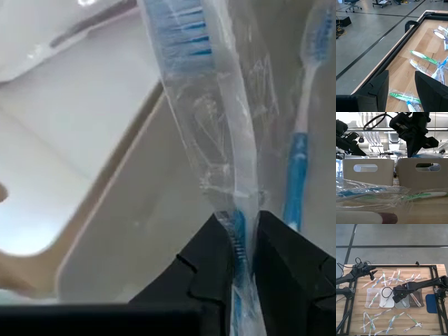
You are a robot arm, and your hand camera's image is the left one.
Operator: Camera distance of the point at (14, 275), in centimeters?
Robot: 27.8 centimeters
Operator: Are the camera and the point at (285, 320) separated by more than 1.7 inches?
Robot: yes
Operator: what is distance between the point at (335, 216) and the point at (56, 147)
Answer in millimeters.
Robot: 172 millimeters
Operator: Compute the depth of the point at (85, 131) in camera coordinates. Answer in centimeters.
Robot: 22.8 centimeters
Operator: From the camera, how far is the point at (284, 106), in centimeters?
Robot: 18.2 centimeters
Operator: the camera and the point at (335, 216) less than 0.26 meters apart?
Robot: yes
